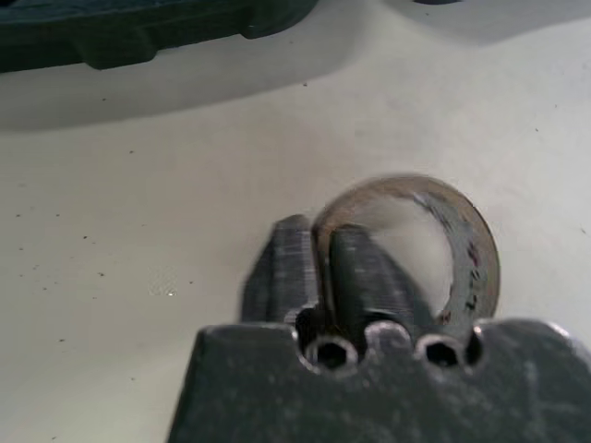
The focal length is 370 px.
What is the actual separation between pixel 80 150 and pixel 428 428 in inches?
4.44

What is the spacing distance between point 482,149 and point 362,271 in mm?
82

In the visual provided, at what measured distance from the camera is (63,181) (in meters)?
0.107

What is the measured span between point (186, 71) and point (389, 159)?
71 millimetres

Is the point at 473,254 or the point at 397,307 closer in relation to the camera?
the point at 397,307

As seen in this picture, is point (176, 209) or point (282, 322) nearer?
point (282, 322)

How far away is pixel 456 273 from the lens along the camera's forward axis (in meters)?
0.117

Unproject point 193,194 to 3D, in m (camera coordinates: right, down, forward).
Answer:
(-0.029, -0.007, 0.109)

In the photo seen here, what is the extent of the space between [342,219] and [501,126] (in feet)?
0.230

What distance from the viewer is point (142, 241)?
0.346 ft

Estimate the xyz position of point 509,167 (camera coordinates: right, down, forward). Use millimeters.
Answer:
(76, -17, 124)

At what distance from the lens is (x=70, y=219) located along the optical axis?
0.344ft

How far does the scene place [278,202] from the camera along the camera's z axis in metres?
0.110

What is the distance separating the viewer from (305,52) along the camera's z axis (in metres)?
0.124

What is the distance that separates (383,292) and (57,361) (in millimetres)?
89

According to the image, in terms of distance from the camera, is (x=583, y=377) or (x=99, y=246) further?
(x=99, y=246)

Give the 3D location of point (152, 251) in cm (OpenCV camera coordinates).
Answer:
(-4.0, 1.0, 10.5)

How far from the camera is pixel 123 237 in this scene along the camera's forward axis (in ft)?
0.345

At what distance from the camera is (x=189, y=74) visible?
0.384ft

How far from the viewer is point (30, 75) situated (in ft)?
0.365
